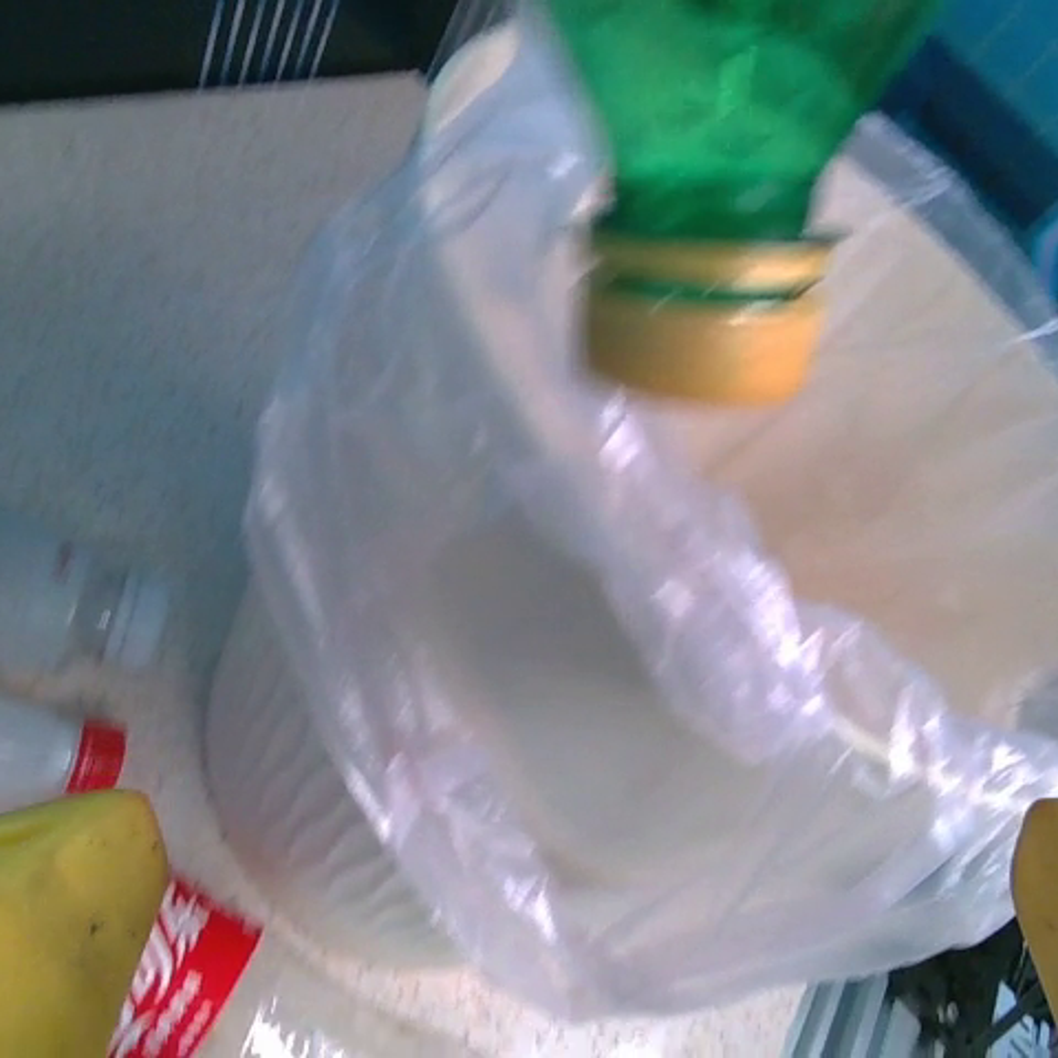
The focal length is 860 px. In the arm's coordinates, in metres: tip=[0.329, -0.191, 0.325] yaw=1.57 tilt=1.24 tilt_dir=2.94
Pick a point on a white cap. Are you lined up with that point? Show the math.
White cap: at (139, 622)
Going straight down, the gripper lands: below the image
Gap right in the image ≈ -0.059 m
Gap up in the image ≈ 0.160 m
Image right, in the arm's axes = (cos(yaw), sin(yaw)) = (cos(1.57), sin(1.57)) = (0.001, 1.000)
Image up, in the arm's axes = (-sin(yaw), cos(yaw)) = (-1.000, 0.001)
Move = gap right * image right + gap up * image up = -0.059 * (0.001, 1.000) + 0.160 * (-1.000, 0.001) = (-0.160, -0.059) m
New position = tip + move = (0.329, -0.191) + (-0.160, -0.059) = (0.169, -0.250) m
Length of the move = sqrt((-0.160)^2 + (-0.059)^2) = 0.171 m
Lined up (within 0.02 m)? 0.171 >= 0.02, so no
